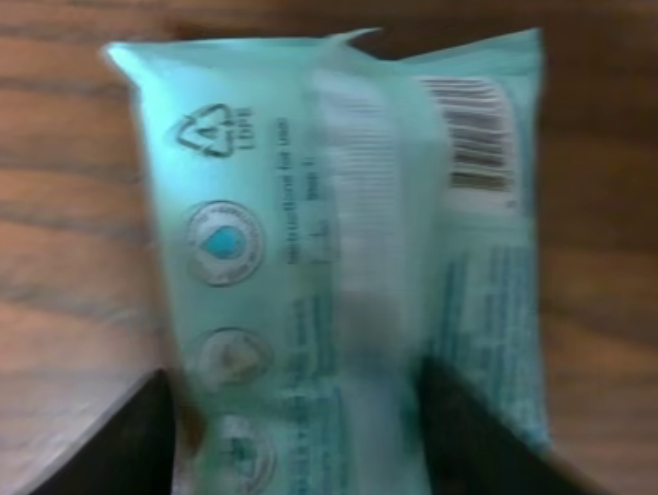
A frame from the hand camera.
Gripper needs to face the packet near 311,216. What's the shift across and up/down, in cm?
0.5 right and 3.5 up
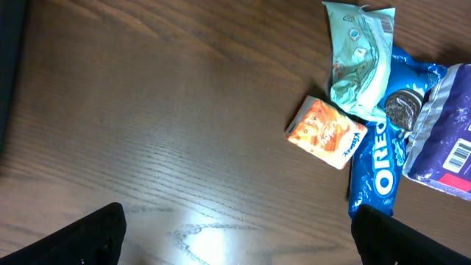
Gripper needs to face the pale teal foil packet near 362,29. What's the shift across and up/down, in cm?
12.1 right and 6.2 up
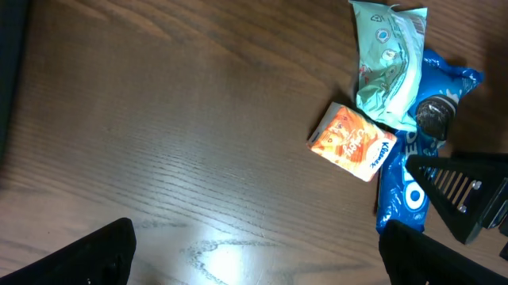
Gripper needs to face the blue pack near 447,82. What's the shift across and up/down, in cm?
18.1 right and 1.8 up
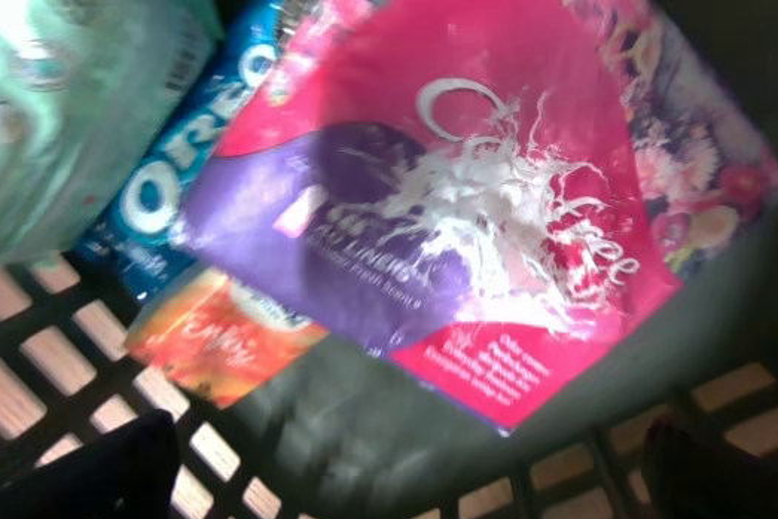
Gripper needs to face the pale teal foil packet near 64,75. What's the shift across and up/down, in cm?
8.5 left and 6.3 up
